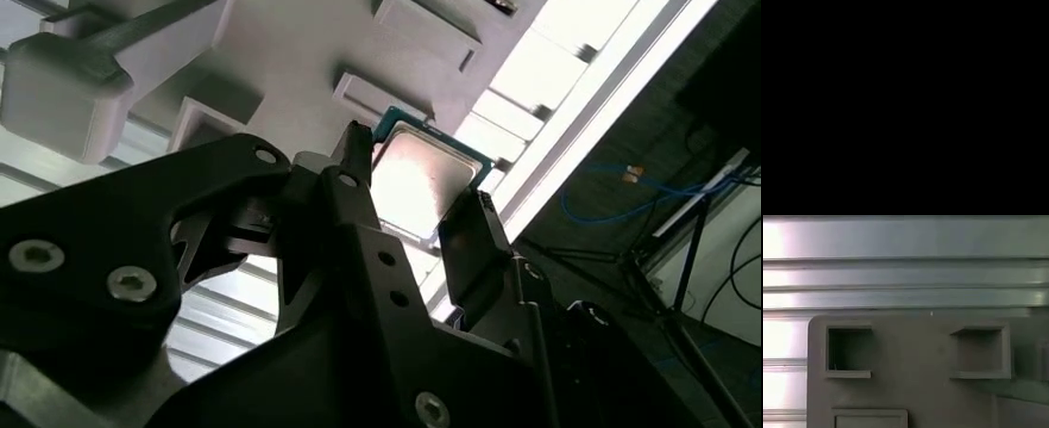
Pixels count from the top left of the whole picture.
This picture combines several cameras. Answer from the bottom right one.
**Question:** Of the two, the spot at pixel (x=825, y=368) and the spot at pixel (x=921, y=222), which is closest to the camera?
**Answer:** The spot at pixel (x=825, y=368).

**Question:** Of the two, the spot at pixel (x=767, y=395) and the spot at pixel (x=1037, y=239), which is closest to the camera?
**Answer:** The spot at pixel (x=767, y=395).

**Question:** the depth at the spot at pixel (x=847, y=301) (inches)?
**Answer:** 11.6 inches.

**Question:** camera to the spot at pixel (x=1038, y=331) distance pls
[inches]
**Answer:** 12.0 inches.

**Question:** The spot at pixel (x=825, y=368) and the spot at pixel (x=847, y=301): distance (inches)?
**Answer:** 2.8 inches.

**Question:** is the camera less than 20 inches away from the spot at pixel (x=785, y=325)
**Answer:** Yes.

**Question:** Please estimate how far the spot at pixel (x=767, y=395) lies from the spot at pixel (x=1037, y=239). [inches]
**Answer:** 9.8 inches.

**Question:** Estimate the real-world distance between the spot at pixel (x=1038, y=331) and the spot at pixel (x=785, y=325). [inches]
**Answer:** 7.8 inches.

